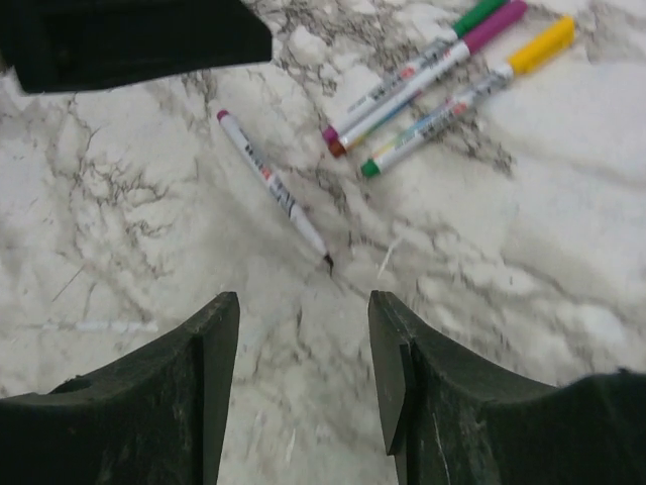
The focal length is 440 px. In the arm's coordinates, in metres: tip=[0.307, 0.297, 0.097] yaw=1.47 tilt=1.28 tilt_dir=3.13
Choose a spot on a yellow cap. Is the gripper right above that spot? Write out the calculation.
Yellow cap: pixel (555, 39)
Where the gripper would land: (355, 342)
Offset right in the picture ≈ 0.122 m
Offset up in the picture ≈ 0.154 m
Picture right, in the arm's axes = (cos(yaw), sin(yaw)) = (cos(1.47), sin(1.47)) = (0.101, 0.995)
Picture up, in the arm's axes = (-sin(yaw), cos(yaw)) = (-0.995, 0.101)
Move = offset right × picture right + offset up × picture up = 0.122 × (0.101, 0.995) + 0.154 × (-0.995, 0.101) = (-0.141, 0.137) m
Goal = tip + move = (0.307, 0.297) + (-0.141, 0.137) = (0.166, 0.434) m
Length of the move = √((-0.141)² + 0.137²) = 0.197 m
Lined up (within 0.02 m)? 0.197 ≥ 0.02, so no
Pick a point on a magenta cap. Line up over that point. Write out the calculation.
Magenta cap: pixel (483, 30)
Where the gripper would land: (355, 342)
Offset right in the picture ≈ 0.086 m
Offset up in the picture ≈ 0.171 m
Picture right, in the arm's axes = (cos(yaw), sin(yaw)) = (cos(1.47), sin(1.47)) = (0.101, 0.995)
Picture up, in the arm's axes = (-sin(yaw), cos(yaw)) = (-0.995, 0.101)
Move = offset right × picture right + offset up × picture up = 0.086 × (0.101, 0.995) + 0.171 × (-0.995, 0.101) = (-0.161, 0.103) m
Goal = tip + move = (0.307, 0.297) + (-0.161, 0.103) = (0.146, 0.400) m
Length of the move = √((-0.161)² + 0.103²) = 0.191 m
Lined up already (within 0.02 m)? 0.191 ≥ 0.02, so no
